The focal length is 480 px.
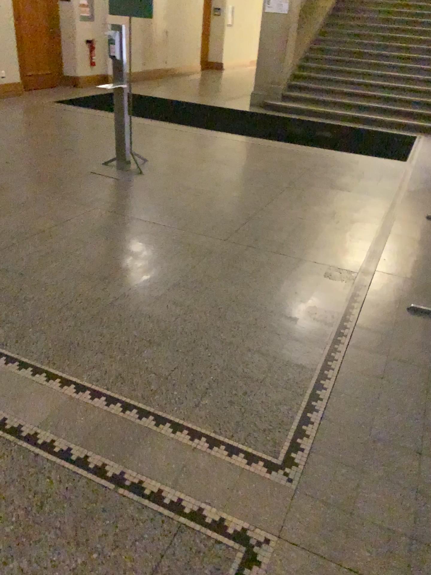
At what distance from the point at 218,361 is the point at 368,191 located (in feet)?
11.0

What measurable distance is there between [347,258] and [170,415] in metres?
2.02

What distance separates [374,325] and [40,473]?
1882mm

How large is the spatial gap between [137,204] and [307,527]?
10.3 feet

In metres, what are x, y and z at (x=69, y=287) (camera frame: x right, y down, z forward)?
(-0.87, 0.04, 2.86)

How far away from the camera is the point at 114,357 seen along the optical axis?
90.4 inches

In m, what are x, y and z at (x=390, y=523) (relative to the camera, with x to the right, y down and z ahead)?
(0.60, 0.82, 1.61)

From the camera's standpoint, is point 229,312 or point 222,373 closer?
point 222,373

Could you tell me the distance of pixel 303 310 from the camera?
280 cm

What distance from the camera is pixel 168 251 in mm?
3383

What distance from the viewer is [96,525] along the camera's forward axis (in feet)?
5.02

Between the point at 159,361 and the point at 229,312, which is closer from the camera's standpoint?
the point at 159,361

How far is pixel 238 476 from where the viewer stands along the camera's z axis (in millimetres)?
1732

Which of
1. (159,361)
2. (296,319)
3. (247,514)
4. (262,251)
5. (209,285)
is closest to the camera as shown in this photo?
(247,514)

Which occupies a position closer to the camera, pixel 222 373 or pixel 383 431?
pixel 383 431

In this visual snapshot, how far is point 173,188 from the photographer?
15.1 feet

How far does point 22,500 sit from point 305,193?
3864mm

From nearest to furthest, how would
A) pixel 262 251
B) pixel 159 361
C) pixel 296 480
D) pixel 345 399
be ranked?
pixel 296 480 → pixel 345 399 → pixel 159 361 → pixel 262 251

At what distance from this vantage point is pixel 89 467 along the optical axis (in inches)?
67.8

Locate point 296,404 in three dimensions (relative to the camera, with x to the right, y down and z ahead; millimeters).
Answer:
(360, 543, 2098)

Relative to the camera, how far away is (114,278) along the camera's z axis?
2.98 meters

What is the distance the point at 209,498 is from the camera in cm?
164

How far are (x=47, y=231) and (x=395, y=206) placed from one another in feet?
10.4
